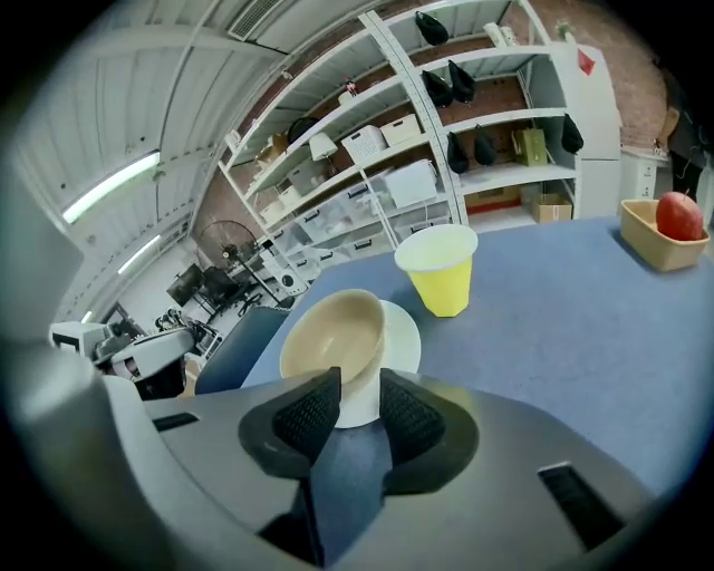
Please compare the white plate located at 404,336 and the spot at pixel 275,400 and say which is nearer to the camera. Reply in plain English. Weighing the white plate located at 404,336 against the spot at pixel 275,400 for camera distance, the nearer is the spot at pixel 275,400.
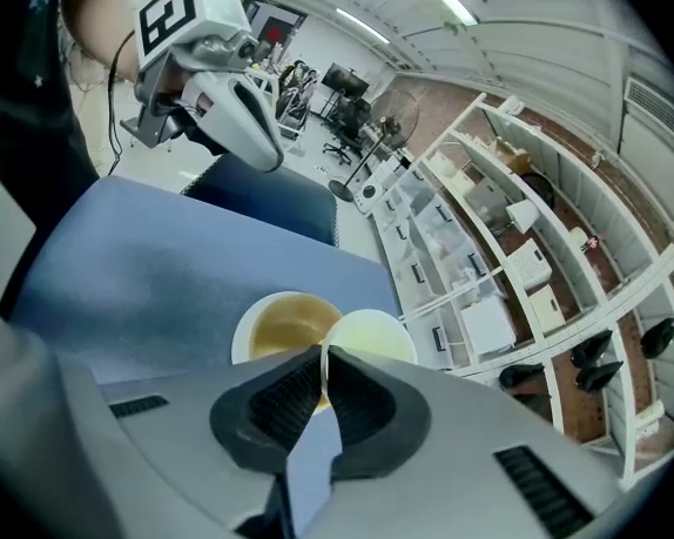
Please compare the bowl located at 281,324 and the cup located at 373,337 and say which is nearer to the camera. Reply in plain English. Weighing the bowl located at 281,324 against the cup located at 373,337 for camera distance, the nearer is the cup.
